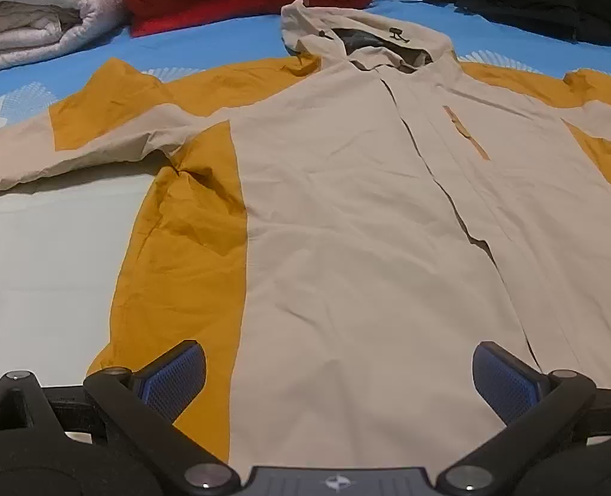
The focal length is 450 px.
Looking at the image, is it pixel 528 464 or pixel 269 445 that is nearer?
pixel 528 464

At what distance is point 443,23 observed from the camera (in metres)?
0.933

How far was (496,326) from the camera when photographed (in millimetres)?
317

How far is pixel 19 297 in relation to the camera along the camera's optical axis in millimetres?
358

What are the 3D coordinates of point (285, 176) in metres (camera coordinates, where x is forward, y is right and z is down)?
(0.453, -0.021, -0.073)

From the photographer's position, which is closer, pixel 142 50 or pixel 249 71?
pixel 249 71

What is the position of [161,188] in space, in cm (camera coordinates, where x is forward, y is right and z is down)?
(45.6, -15.4, -6.3)

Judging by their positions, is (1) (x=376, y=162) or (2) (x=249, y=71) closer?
(1) (x=376, y=162)

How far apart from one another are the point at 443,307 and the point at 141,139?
0.368 m

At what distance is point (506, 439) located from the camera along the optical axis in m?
0.067

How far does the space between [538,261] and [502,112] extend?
314mm

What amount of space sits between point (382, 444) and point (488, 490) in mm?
223

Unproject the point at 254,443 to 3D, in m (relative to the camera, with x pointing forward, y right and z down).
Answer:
(0.262, -0.034, 0.124)

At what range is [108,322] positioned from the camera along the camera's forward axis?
34.0 centimetres

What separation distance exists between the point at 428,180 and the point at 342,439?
0.968ft

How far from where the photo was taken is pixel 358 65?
26.02 inches

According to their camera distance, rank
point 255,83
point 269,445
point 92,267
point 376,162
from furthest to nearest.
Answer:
point 255,83, point 376,162, point 92,267, point 269,445

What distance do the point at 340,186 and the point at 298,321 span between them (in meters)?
0.175

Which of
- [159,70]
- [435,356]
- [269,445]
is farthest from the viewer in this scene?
[159,70]

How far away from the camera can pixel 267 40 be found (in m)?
0.823

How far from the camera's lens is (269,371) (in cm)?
29.9

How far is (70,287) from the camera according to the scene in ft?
1.207

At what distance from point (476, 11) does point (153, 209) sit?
3.433 feet
